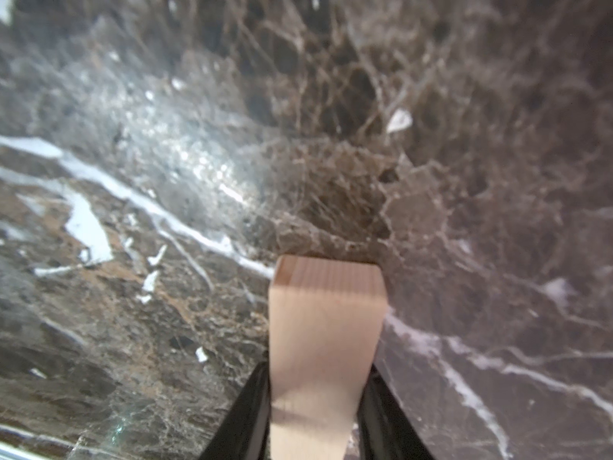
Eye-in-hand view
When the point at [600, 191] and the point at [17, 438] are compared by distance to the camera, the closer is the point at [600, 191].
The camera sees the point at [472, 385] at a depth of 96 millimeters.
The point at [461, 369] has a depth from the camera of 93 millimeters.
The point at [284, 264] and the point at [53, 288] sit about 83 millimeters from each other.
The real-world distance between the point at [472, 385] and the point at [68, 281] is approximately 148 millimeters.
The scene depth at the point at [284, 264] is 71 millimeters.
The point at [68, 281] sits 88 millimeters from the camera.
